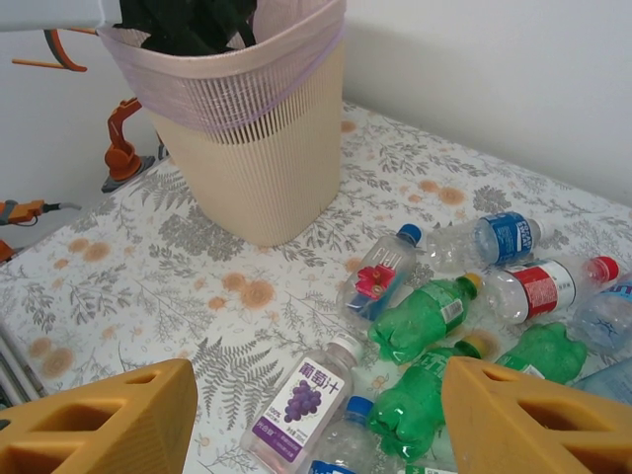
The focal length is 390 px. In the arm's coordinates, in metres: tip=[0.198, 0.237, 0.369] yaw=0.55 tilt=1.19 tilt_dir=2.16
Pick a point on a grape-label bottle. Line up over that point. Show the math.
Grape-label bottle: pixel (301, 400)
Going straight down, the gripper lands: below the image
Gap right in the image ≈ -0.047 m
Gap up in the image ≈ 0.103 m
Image right, in the arm's axes = (cos(yaw), sin(yaw)) = (cos(0.55), sin(0.55)) = (0.853, 0.523)
Image up, in the arm's axes = (-sin(yaw), cos(yaw)) = (-0.523, 0.853)
Move = gap right * image right + gap up * image up = -0.047 * (0.853, 0.523) + 0.103 * (-0.523, 0.853) = (-0.094, 0.063) m
New position = tip + move = (0.198, 0.237) + (-0.094, 0.063) = (0.104, 0.300) m
Length of the move = sqrt((-0.094)^2 + 0.063^2) = 0.113 m
Already lined up (within 0.02 m)? 0.113 >= 0.02, so no
